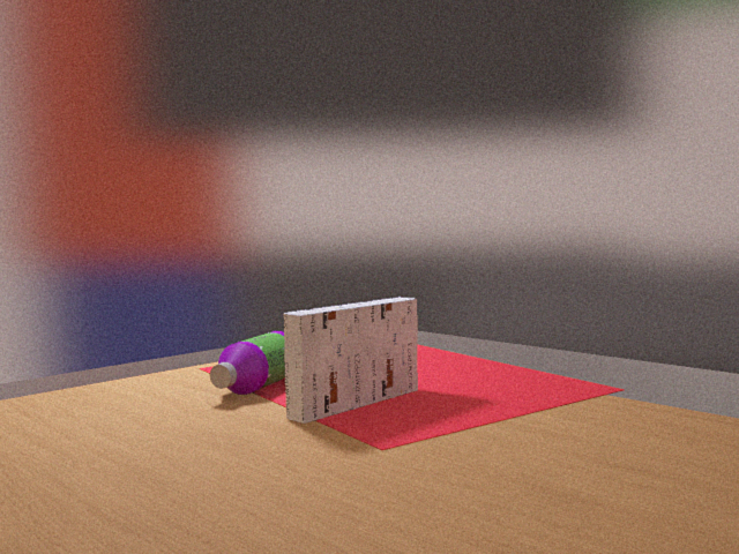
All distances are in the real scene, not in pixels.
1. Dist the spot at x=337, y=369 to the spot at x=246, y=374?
around 14 centimeters
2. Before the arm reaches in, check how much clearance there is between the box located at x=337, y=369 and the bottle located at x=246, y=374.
around 10 centimeters
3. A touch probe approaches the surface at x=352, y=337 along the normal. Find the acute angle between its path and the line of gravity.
around 90°
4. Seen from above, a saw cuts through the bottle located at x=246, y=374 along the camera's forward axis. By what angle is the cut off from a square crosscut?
around 68°
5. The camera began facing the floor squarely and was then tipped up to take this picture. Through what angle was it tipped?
around 85°
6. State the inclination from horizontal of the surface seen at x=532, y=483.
around 0°
